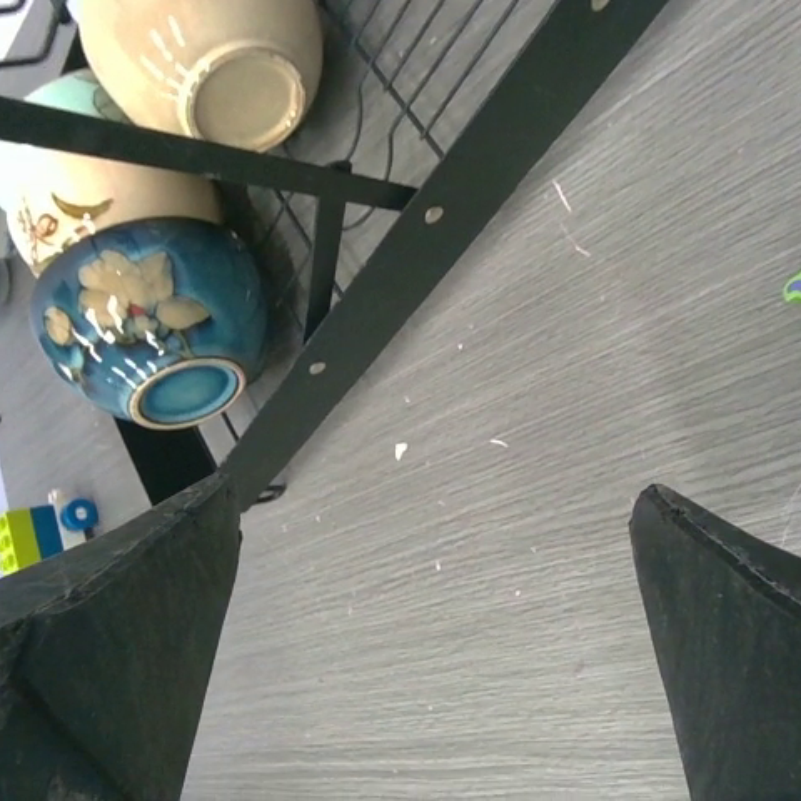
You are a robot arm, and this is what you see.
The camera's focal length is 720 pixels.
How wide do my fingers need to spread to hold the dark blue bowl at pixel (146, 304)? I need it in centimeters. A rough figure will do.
11 centimeters
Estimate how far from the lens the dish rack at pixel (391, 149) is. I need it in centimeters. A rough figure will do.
36 centimeters
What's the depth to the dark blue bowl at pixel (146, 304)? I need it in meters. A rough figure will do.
0.34 meters
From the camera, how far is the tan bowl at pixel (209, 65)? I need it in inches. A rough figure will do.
12 inches
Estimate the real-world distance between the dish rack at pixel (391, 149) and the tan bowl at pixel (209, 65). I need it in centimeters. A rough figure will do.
9 centimeters
